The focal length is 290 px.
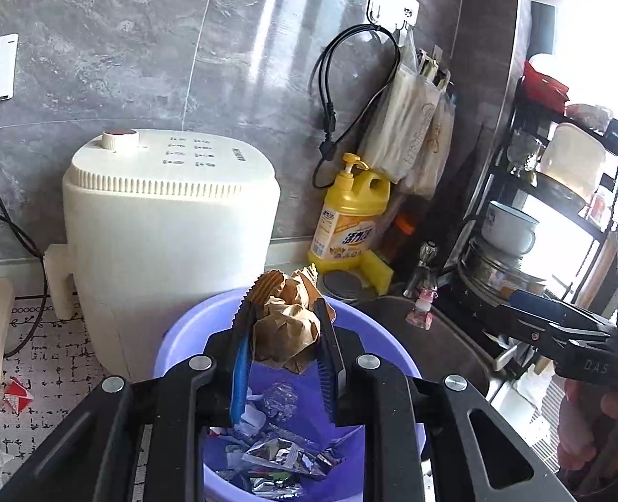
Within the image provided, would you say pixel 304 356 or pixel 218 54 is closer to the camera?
pixel 304 356

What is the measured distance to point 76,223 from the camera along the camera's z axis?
168 millimetres

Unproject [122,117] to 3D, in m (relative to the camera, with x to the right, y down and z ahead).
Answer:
(-0.242, -0.175, 0.296)

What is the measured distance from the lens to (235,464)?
0.682 ft

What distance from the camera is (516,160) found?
1.549ft

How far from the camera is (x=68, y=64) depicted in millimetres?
209

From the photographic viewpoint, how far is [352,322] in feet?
0.84

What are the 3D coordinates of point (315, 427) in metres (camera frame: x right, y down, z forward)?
(0.011, 0.179, 0.256)

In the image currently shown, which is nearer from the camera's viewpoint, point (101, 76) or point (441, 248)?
point (101, 76)

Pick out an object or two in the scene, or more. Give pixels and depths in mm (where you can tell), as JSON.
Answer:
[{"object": "white cooker", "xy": [169, 225], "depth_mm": 186}, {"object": "rack", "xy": [591, 228]}, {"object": "purple bin", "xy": [183, 334], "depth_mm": 185}, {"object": "red scrap", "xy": [17, 396]}, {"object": "desk", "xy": [46, 382]}]

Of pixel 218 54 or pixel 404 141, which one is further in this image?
pixel 404 141

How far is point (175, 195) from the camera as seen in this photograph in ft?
0.59

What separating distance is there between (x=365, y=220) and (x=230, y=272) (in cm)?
37.6

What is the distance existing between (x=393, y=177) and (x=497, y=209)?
258 millimetres

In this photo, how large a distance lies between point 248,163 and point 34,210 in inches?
13.22

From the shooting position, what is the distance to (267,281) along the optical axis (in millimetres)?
122

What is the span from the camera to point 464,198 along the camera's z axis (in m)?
0.59

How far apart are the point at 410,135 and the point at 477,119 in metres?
0.23
